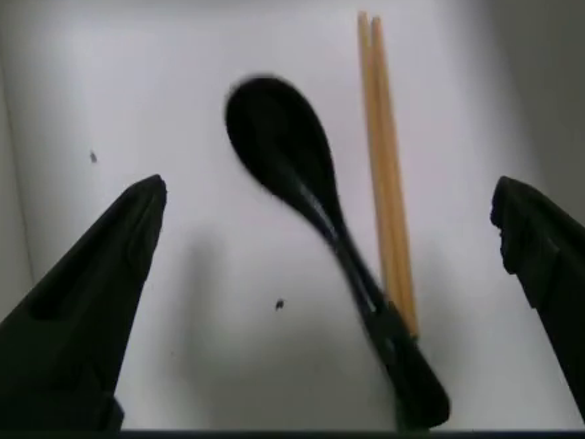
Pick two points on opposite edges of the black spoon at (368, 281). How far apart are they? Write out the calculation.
True size ≈ 17.9 cm
Opposite edges: (244, 83), (449, 411)
Size in the image = √((449 - 244)² + (411 - 83)²) = 387 px
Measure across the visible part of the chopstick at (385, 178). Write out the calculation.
True size ≈ 15.4 cm
Opposite edges: (368, 17), (401, 315)
Size in the image = √((401 - 368)² + (315 - 17)²) = 300 px
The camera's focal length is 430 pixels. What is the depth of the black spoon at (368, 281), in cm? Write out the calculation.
Depth = focal length × true size / size in the image = 430 × 17.9 / 387 = 19.9 cm
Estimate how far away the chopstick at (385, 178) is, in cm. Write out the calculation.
Depth = focal length × true size / size in the image = 430 × 15.4 / 300 = 22.1 cm
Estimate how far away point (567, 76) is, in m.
0.239
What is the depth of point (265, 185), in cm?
20.3
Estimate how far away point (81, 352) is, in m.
0.073
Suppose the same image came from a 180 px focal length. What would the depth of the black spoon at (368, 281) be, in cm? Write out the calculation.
Depth = focal length × true size / size in the image = 180 × 17.9 / 387 = 8.3 cm
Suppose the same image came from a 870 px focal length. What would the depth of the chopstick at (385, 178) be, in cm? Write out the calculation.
Depth = focal length × true size / size in the image = 870 × 15.4 / 300 = 44.7 cm
